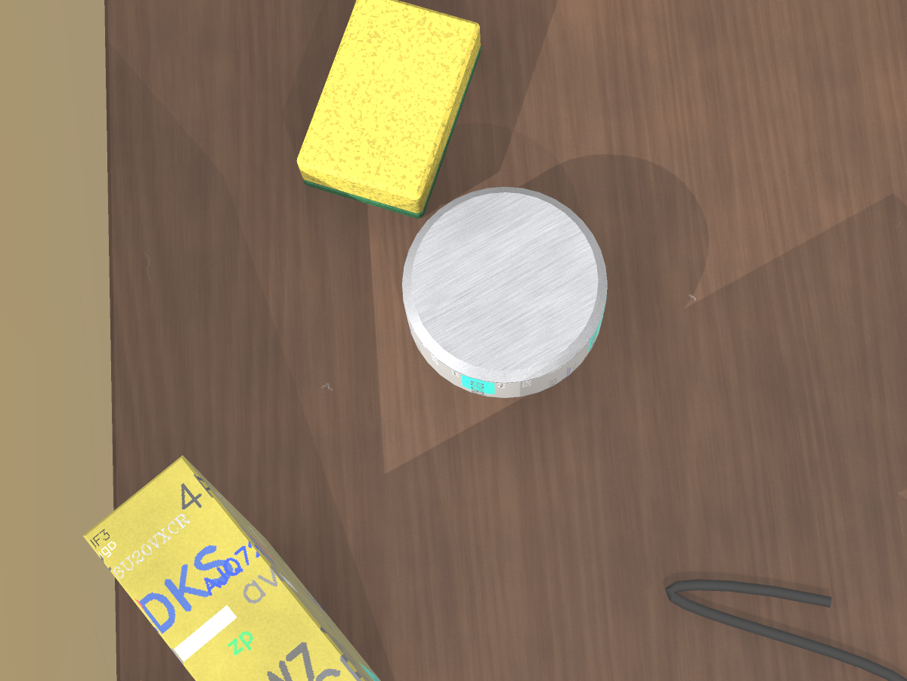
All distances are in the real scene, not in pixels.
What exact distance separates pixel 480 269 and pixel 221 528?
0.208m

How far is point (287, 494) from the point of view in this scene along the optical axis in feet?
2.218

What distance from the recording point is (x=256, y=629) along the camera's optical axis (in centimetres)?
48.4

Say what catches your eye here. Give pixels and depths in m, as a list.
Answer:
- can (504, 291): 0.660 m

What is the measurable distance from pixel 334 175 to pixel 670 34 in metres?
0.168

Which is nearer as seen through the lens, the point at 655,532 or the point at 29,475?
the point at 655,532

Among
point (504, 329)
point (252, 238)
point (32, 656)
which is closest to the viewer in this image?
point (504, 329)

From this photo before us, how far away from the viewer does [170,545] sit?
491 mm

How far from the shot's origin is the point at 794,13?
727 millimetres

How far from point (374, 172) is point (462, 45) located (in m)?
0.069

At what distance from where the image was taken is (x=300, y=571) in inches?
26.27

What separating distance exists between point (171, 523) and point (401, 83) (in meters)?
0.270

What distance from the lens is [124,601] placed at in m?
0.666

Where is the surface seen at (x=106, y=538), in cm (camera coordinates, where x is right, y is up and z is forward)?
(-10.6, -6.1, 49.3)

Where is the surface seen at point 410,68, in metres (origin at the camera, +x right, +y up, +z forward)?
(-0.019, 0.118, 0.697)

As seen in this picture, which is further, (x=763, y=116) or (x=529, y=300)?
(x=763, y=116)

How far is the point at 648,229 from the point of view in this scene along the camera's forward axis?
0.702 meters

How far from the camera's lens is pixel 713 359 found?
685 mm
